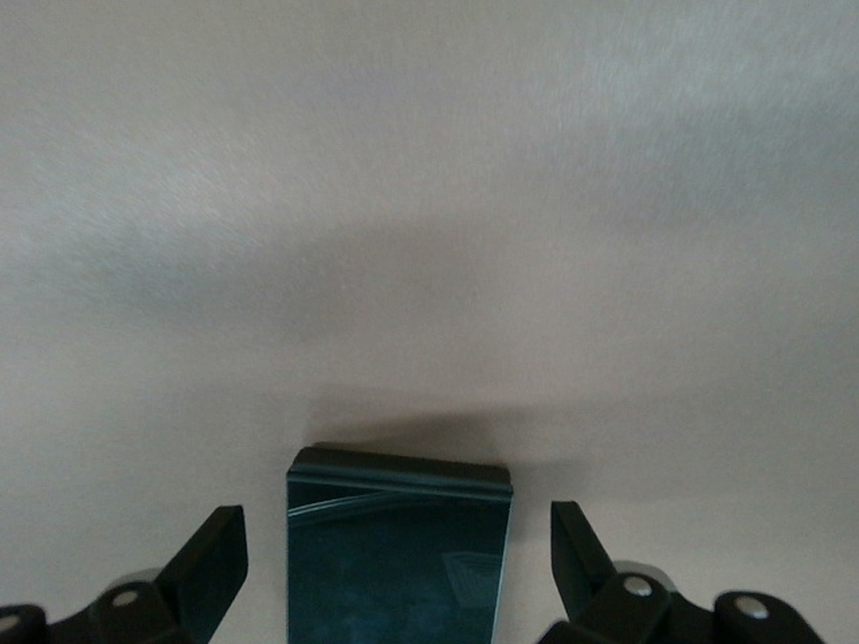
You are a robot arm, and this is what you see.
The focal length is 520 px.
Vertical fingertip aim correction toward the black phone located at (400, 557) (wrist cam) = down
